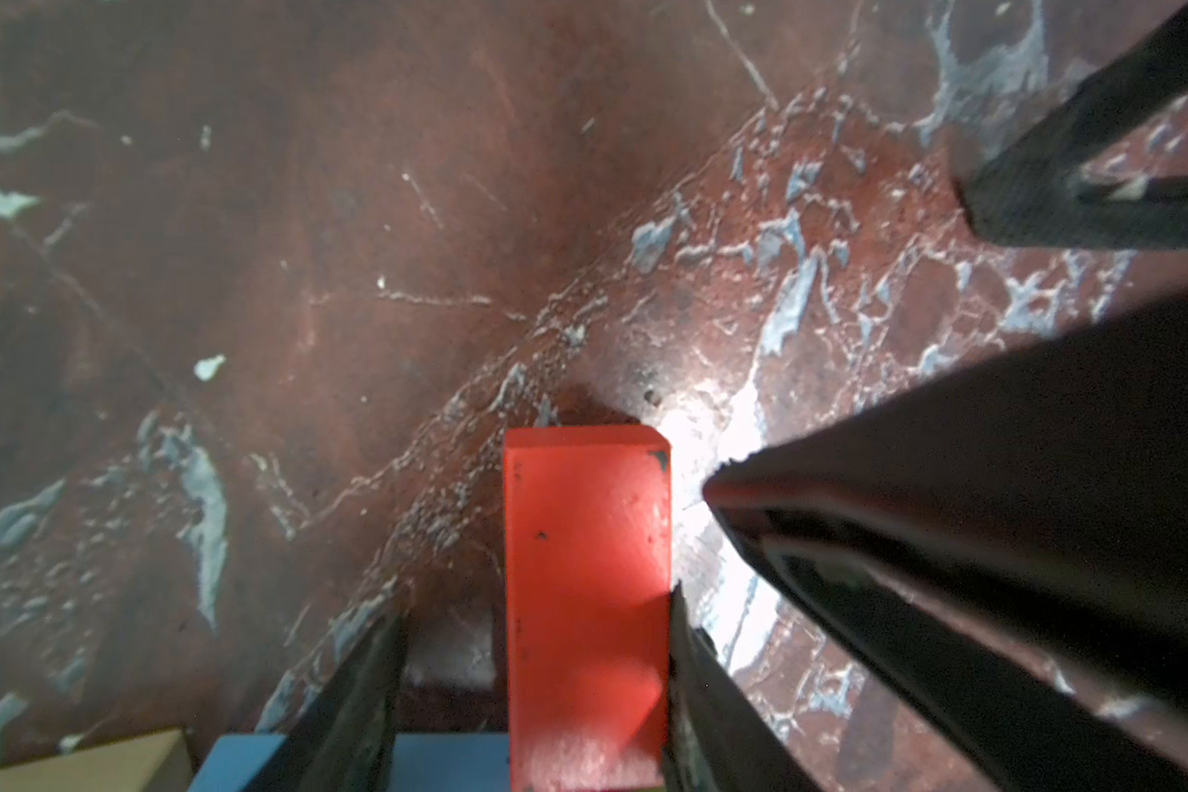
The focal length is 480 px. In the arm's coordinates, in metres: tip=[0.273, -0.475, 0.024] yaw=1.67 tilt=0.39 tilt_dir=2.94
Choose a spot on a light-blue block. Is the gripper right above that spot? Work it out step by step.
Light-blue block: at (445, 760)
Spot straight below the gripper: (528, 632)
Gap right in the image ≈ -0.016 m
Gap up in the image ≈ -0.022 m
Image right, in the arm's axes = (cos(yaw), sin(yaw)) = (cos(1.67), sin(1.67)) = (-0.099, 0.995)
Image up, in the arm's axes = (-sin(yaw), cos(yaw)) = (-0.995, -0.099)
Move = gap right * image right + gap up * image up = -0.016 * (-0.099, 0.995) + (-0.022) * (-0.995, -0.099) = (0.023, -0.014) m
Target = tip + move = (0.273, -0.475) + (0.023, -0.014) = (0.296, -0.489) m
Distance to move = sqrt(0.023^2 + (-0.014)^2) = 0.027 m
Lined up (within 0.02 m)? 0.027 >= 0.02, so no
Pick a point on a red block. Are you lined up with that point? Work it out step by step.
Red block: at (587, 478)
Spot straight below the gripper: (528, 632)
Gap right in the image ≈ 0.008 m
Gap up in the image ≈ 0.033 m
Image right, in the arm's axes = (cos(yaw), sin(yaw)) = (cos(1.67), sin(1.67)) = (-0.099, 0.995)
Image up, in the arm's axes = (-sin(yaw), cos(yaw)) = (-0.995, -0.099)
Move = gap right * image right + gap up * image up = 0.008 * (-0.099, 0.995) + 0.033 * (-0.995, -0.099) = (-0.034, 0.005) m
Target = tip + move = (0.273, -0.475) + (-0.034, 0.005) = (0.239, -0.470) m
Distance to move = sqrt((-0.034)^2 + 0.005^2) = 0.034 m
Lined up (within 0.02 m)? 0.034 >= 0.02, so no
